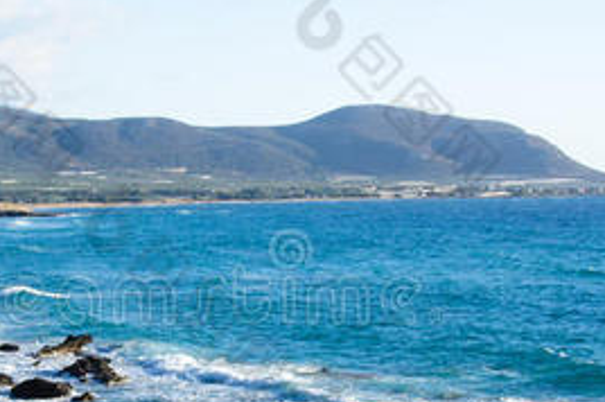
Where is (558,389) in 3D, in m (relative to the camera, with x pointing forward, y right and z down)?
(37.61, 10.33, 7.75)

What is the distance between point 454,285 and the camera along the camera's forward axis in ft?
232

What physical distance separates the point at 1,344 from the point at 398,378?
67.9 ft

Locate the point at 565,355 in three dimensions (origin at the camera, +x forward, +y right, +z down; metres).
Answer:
(43.54, 12.22, 7.36)

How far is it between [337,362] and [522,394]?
9196 millimetres

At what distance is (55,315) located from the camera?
5551cm

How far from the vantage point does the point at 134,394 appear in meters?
35.6

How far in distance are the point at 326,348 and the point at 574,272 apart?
39.7 meters

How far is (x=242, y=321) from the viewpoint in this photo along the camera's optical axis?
174ft

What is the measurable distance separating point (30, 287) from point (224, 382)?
34661 millimetres

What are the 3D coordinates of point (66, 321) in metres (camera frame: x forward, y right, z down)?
(52.71, -14.32, 7.34)

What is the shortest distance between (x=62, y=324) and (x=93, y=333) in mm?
3924

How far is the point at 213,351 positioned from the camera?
44.5m

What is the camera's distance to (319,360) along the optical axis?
4307cm

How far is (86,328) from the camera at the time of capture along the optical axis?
50.6m

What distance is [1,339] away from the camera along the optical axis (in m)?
46.8

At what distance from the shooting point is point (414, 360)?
43.1 metres

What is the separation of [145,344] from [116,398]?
446 inches
